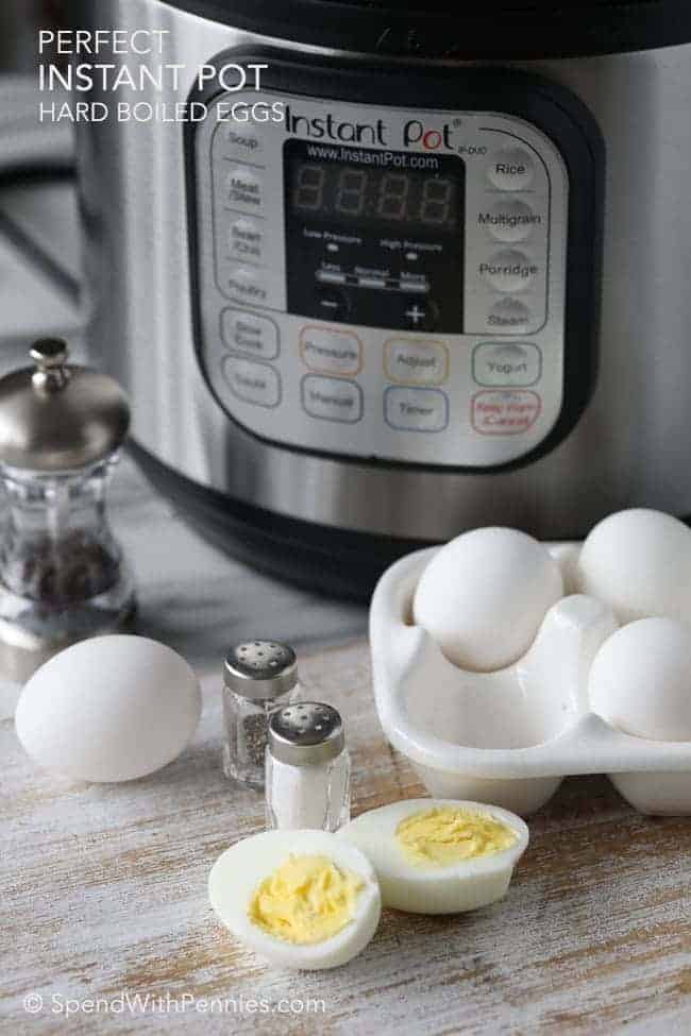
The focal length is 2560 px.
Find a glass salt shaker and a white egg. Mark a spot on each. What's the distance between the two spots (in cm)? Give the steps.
Glass salt shaker: pixel (254, 703), depth ~ 86.6 cm
White egg: pixel (444, 839), depth ~ 80.8 cm
Gap in the image plane ~ 7.3 cm
Depth gap = 86.6 - 80.8 = 5.8 cm
Distance = sqrt(gap in the image plane**2 + depth gap**2) = sqrt(7.3**2 + 5.8**2) = 9.3 cm
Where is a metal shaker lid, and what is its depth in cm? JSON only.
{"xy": [306, 733], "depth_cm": 82.0}
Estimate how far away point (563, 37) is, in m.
0.83
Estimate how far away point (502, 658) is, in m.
0.88
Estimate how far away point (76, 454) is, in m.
0.90
